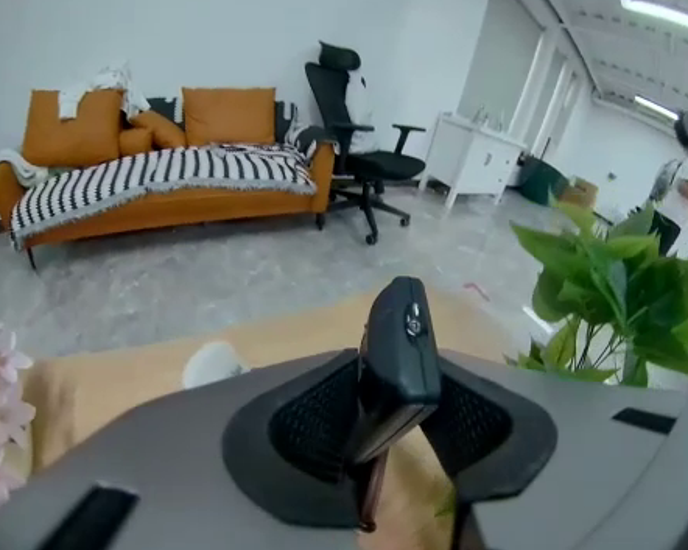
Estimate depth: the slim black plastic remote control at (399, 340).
0.08 m.

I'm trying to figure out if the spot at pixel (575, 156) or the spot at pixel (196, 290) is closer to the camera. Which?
The spot at pixel (196, 290).

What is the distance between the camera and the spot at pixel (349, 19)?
1.00 m.

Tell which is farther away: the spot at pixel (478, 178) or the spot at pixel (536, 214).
The spot at pixel (536, 214).

